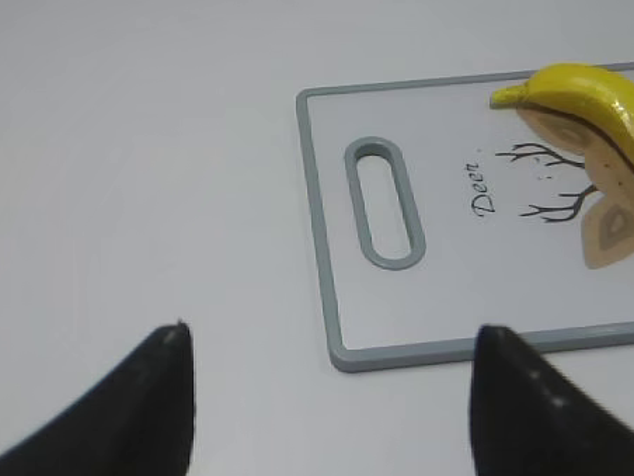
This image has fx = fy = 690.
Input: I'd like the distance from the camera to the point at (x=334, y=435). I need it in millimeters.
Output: about 356 mm
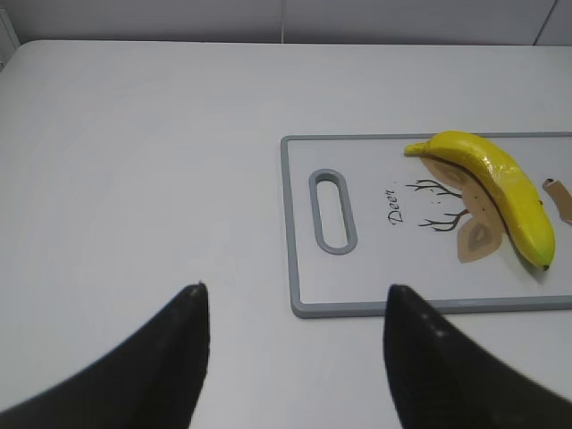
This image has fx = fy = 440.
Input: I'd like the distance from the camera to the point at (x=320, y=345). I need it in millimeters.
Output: about 355 mm
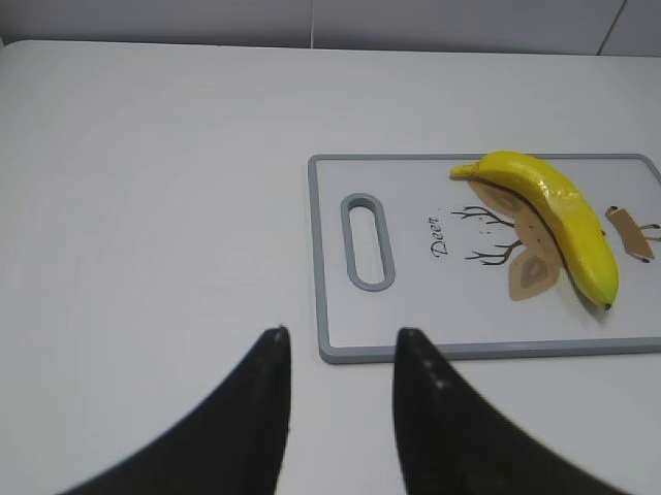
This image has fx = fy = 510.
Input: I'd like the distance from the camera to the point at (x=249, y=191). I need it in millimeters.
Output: about 485 mm
